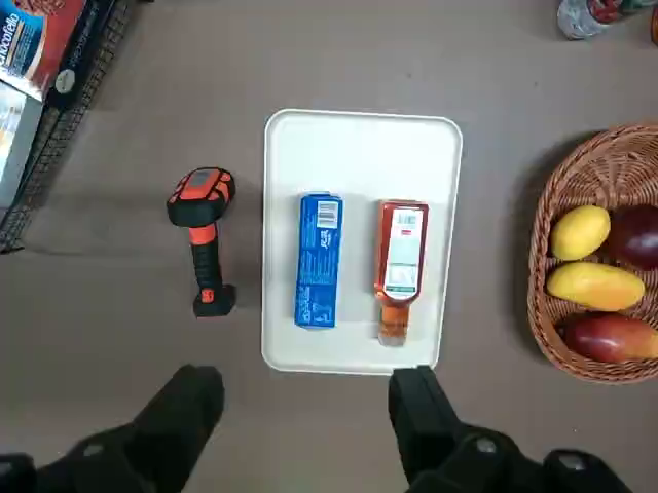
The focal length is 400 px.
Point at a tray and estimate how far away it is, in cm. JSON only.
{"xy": [363, 139], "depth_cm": 53.7}
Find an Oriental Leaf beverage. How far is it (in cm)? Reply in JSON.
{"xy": [400, 266], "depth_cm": 51.1}
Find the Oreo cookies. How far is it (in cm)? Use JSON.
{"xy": [320, 259], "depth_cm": 51.4}
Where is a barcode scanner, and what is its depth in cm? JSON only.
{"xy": [205, 239], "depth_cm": 48.6}
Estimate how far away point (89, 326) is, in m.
0.598
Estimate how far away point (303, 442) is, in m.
0.634
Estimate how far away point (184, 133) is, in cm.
53.8
